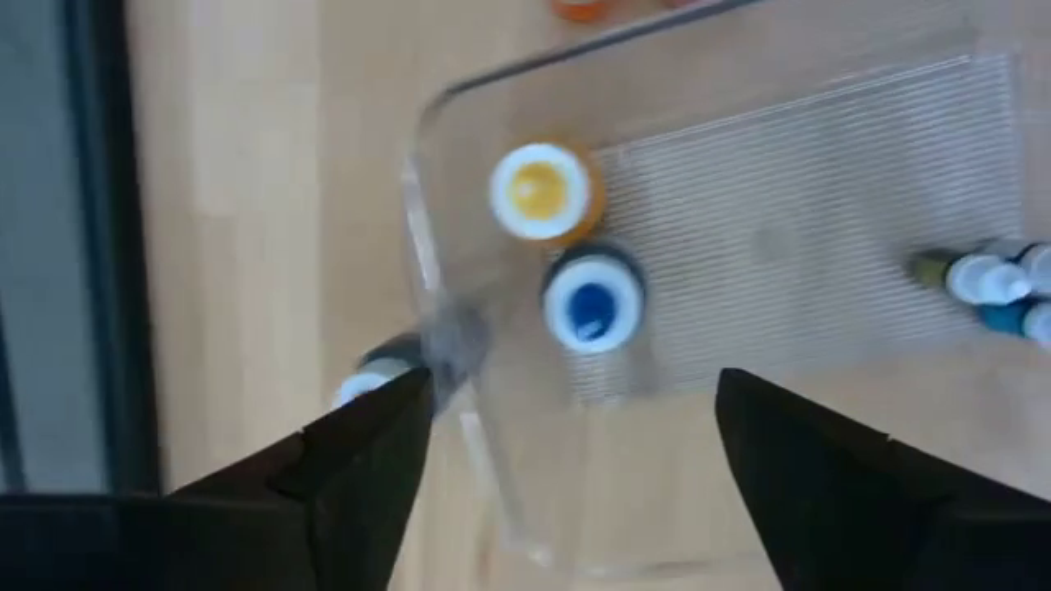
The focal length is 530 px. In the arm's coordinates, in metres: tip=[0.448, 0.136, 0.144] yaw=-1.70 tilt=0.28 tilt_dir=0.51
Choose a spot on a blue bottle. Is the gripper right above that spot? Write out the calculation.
Blue bottle: pixel (592, 306)
Where the gripper would land: (594, 344)
Gap right in the image ≈ 0.000 m
Gap up in the image ≈ 0.011 m
Image right, in the arm's axes = (cos(yaw), sin(yaw)) = (cos(-1.70), sin(-1.70)) = (-0.129, -0.992)
Image up, in the arm's axes = (-sin(yaw), cos(yaw)) = (0.992, -0.129)
Move = gap right × image right + gap up × image up = 0.000 × (-0.129, -0.992) + 0.011 × (0.992, -0.129) = (0.011, -0.001) m
Target = tip + move = (0.448, 0.136) + (0.011, -0.001) = (0.459, 0.135) m
Distance to move = √(0.011² + (-0.001)²) = 0.011 m
Lined up (within 0.02 m)? 0.011 < 0.02, so yes
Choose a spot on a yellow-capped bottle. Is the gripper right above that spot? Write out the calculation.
Yellow-capped bottle: pixel (541, 191)
Where the gripper would land: (594, 344)
Gap right in the image ≈ -0.014 m
Gap up in the image ≈ 0.045 m
Image right, in the arm's axes = (cos(yaw), sin(yaw)) = (cos(-1.70), sin(-1.70)) = (-0.129, -0.992)
Image up, in the arm's axes = (-sin(yaw), cos(yaw)) = (0.992, -0.129)
Move = gap right × image right + gap up × image up = -0.014 × (-0.129, -0.992) + 0.045 × (0.992, -0.129) = (0.046, 0.008) m
Target = tip + move = (0.448, 0.136) + (0.046, 0.008) = (0.494, 0.144) m
Distance to move = √(0.046² + 0.008²) = 0.047 m
Lined up (within 0.02 m)? 0.047 ≥ 0.02, so no
